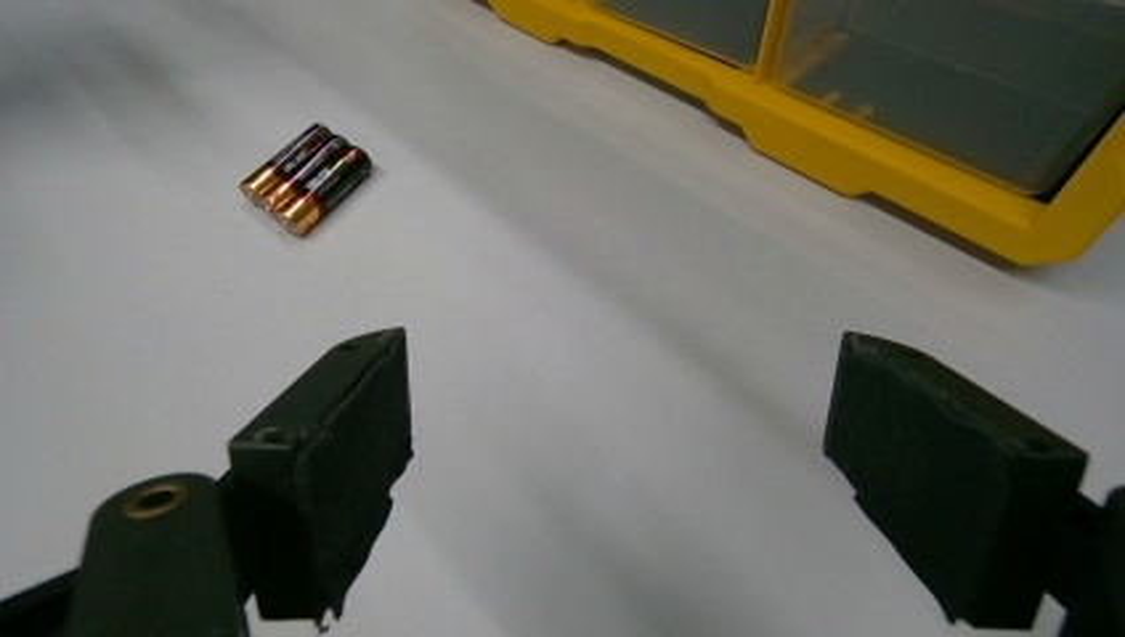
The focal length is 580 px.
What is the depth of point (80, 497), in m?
0.188
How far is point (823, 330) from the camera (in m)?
0.205
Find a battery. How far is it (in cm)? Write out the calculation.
Position in the image: (346, 171)
Edges: (284, 226), (363, 151)
Span in the image = sqrt((363 - 284)^2 + (226 - 151)^2) = 109 px
True span: about 4.9 cm
Distance from the camera = focal length * true span / span in the image = 580 * 4.9 / 109 = 26.1 cm
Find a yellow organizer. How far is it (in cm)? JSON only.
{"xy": [1020, 192], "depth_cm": 20.5}
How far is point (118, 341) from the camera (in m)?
0.226
